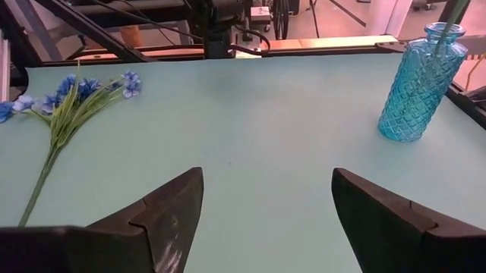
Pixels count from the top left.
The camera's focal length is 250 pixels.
the vase measured width	2 inches.
the vase length estimate	5 inches.
the vase depth estimate	10 inches.
